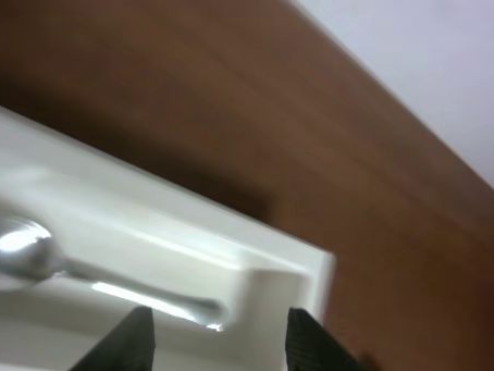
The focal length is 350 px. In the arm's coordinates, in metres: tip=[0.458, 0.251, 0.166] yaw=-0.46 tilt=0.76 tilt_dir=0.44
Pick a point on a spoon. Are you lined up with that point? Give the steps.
Spoon: pixel (4, 254)
Going straight down, the gripper lands at: (90, 277)
Error right in the image ~ -0.051 m
Error up in the image ~ 0.015 m
Image right, in the arm's axes = (cos(yaw), sin(yaw)) = (cos(-0.46), sin(-0.46)) = (0.896, -0.444)
Image up, in the arm's axes = (-sin(yaw), cos(yaw)) = (0.444, 0.896)
Move = error right * image right + error up * image up = -0.051 * (0.896, -0.444) + 0.015 * (0.444, 0.896) = (-0.039, 0.036) m
Goal = tip + move = (0.458, 0.251) + (-0.039, 0.036) = (0.419, 0.287) m
Distance to move = sqrt((-0.039)**2 + 0.036**2) = 0.053 m
Lined up (within 0.02 m)? 0.053 >= 0.02, so no
